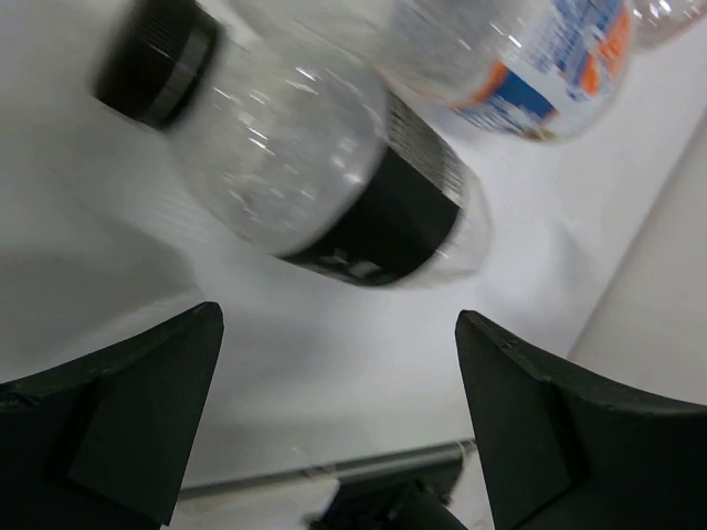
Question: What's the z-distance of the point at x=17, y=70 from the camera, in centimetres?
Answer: 10.3 cm

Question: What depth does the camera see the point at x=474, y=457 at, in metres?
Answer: 0.451 m

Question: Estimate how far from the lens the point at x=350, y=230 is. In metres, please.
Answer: 0.122 m

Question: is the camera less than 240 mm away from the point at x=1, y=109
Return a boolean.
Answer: true

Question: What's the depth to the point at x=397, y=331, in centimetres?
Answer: 26.2 cm

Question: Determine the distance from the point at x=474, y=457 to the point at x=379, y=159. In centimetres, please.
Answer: 42.2 cm

